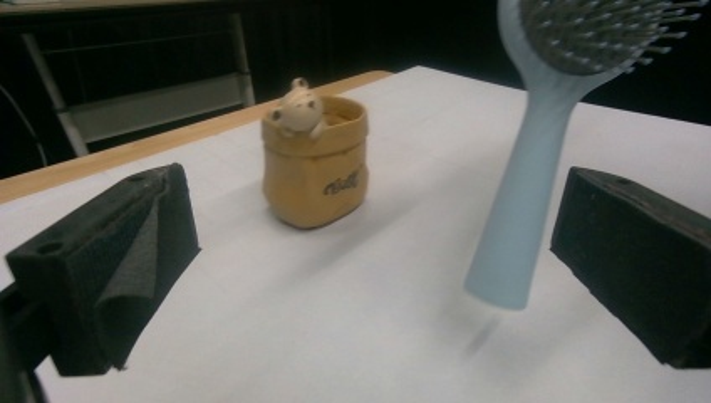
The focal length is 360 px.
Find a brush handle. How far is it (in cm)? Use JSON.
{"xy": [524, 187], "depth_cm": 17.0}
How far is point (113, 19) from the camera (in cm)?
86.8
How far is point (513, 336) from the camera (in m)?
0.197
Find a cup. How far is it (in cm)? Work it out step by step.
Position in the image: (314, 163)
Edge pixels: (264, 153), (366, 153)
Size in pixels = 366 - 264 = 102 px
Real size ≈ 7.4 cm
Depth = focal length × real size / size in pixels = 360 × 7.4 / 102 = 26.1 cm
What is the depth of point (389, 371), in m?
0.180
